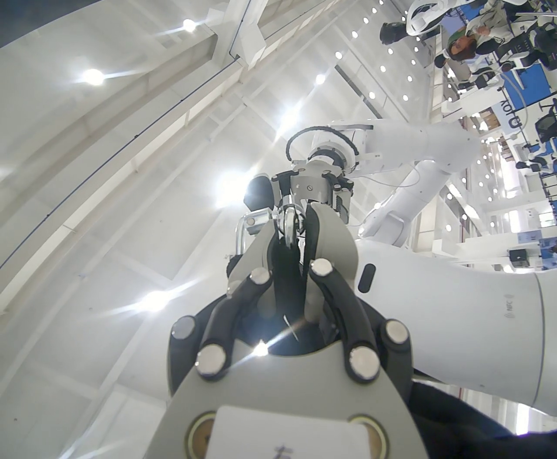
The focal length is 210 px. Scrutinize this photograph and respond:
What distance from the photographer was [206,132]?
3611mm

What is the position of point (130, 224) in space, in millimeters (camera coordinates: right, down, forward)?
(-2170, 89, 2795)

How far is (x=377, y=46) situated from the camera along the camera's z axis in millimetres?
5754

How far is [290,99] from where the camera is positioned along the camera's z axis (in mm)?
4486

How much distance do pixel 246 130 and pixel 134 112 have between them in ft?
6.073

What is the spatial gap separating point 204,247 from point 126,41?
10.633 ft

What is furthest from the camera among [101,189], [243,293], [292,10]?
[292,10]

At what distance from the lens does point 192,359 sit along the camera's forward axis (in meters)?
0.064

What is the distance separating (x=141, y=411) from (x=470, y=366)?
384.6 cm

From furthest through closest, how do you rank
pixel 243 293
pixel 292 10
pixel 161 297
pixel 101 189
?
pixel 292 10 > pixel 161 297 > pixel 101 189 > pixel 243 293

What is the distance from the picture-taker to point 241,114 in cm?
395.5

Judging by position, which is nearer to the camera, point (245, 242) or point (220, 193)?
point (245, 242)

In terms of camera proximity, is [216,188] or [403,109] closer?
[216,188]

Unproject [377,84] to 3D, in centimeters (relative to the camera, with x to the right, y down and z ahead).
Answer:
(262.6, -375.7, 564.9)

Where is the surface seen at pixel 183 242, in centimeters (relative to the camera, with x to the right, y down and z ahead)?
(-154.3, 37.3, 313.5)

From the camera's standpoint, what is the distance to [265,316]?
0.306ft

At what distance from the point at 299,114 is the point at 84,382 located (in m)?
5.701

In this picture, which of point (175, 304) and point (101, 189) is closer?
point (101, 189)

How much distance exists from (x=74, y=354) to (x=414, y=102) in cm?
919.9

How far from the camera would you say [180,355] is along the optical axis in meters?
0.065

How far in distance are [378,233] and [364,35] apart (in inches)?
299.54

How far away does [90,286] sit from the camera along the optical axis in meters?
2.430

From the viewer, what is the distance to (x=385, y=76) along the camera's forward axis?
576.8 cm
